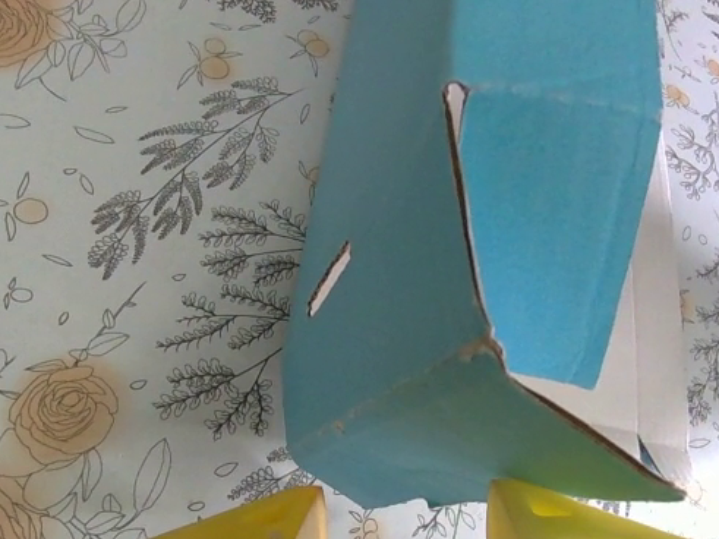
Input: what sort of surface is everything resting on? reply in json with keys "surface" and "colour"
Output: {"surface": "floral-patterned covering", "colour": "pale off-white"}
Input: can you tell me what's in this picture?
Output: A blue-green cardboard box with an open flap lies on a pale floral-patterned surface, with yellow gripper fingers showing at the bottom edge.
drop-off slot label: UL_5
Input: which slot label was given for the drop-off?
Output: The drop-off slot label is UL_5.
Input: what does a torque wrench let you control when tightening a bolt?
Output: It lets you control how much turning force is applied to the bolt.
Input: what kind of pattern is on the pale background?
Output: It has line-drawn flowers, leafy sprigs and little round fruits or buds with soft orange patches.
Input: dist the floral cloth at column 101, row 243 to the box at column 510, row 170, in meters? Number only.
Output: 0.153
